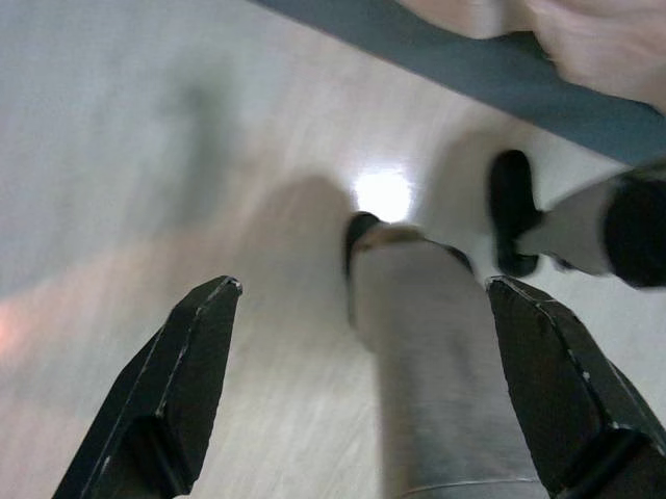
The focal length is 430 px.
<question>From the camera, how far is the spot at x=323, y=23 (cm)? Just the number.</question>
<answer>54.8</answer>
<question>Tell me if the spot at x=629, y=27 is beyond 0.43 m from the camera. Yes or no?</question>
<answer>no</answer>
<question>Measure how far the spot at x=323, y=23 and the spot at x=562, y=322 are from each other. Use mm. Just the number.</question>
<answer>561</answer>
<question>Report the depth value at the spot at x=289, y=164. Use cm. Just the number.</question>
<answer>57.3</answer>
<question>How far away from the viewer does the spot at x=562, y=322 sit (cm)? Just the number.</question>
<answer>8.3</answer>
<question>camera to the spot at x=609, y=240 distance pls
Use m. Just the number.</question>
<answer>0.319</answer>
